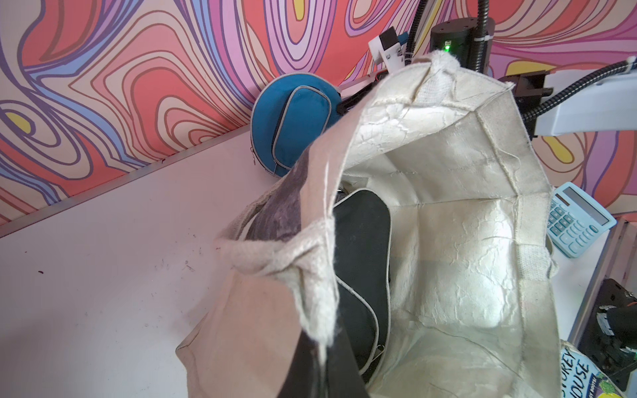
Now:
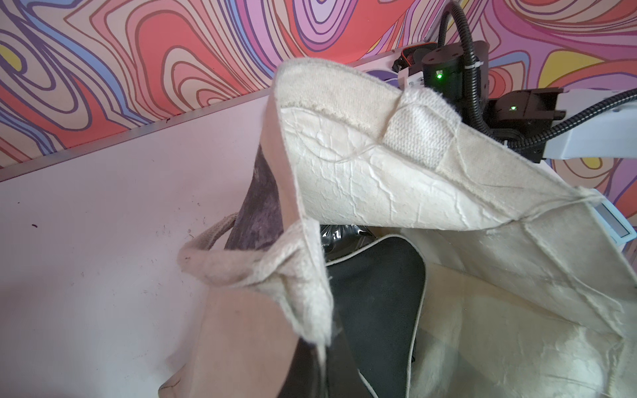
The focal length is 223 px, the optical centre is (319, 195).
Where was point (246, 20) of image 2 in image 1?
[229, 66]
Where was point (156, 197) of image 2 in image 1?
[154, 233]
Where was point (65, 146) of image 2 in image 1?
[68, 195]
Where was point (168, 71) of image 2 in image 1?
[161, 117]
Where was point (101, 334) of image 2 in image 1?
[105, 372]
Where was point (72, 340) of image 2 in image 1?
[77, 380]
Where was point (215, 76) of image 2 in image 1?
[204, 117]
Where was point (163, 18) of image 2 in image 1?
[154, 74]
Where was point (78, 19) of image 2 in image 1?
[80, 84]
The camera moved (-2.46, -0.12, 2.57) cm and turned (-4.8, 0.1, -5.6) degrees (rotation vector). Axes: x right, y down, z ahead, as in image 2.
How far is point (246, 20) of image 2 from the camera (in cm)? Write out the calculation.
Same point in image 1: (229, 66)
Lens distortion: small, but non-square pixels can throw off triangulation
Estimated depth ≈ 40.0 cm
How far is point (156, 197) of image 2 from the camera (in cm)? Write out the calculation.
Same point in image 1: (154, 233)
Lens distortion: small
Without the rotation = (154, 233) rotated by (4.8, -0.1, 5.6) degrees = (153, 198)
Parallax in x = 153 - 156 = -3 px, too small to triangulate
Estimated depth ≈ 36.3 cm
